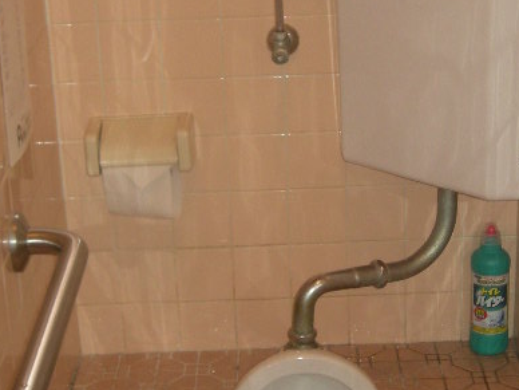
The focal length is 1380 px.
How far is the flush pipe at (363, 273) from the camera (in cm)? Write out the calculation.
Edge pixels: (288, 333), (457, 212)
Real size ≈ 34.4 cm
Size in pixels = √((457 − 288)² + (333 − 212)²) = 208 px
Depth = focal length × real size / size in pixels = 1380 × 34.4 / 208 = 228.2 cm
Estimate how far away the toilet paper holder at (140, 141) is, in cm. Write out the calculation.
Edge pixels: (84, 146), (194, 142)
Real size ≈ 18.0 cm
Size in pixels = √((194 − 84)² + (146 − 142)²) = 110 px
Depth = focal length × real size / size in pixels = 1380 × 18.0 / 110 = 225.8 cm
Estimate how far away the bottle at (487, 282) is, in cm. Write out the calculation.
Edge pixels: (491, 224), (489, 356)
Real size ≈ 22.7 cm
Size in pixels = √((491 − 489)² + (356 − 224)²) = 132 px
Depth = focal length × real size / size in pixels = 1380 × 22.7 / 132 = 237.3 cm
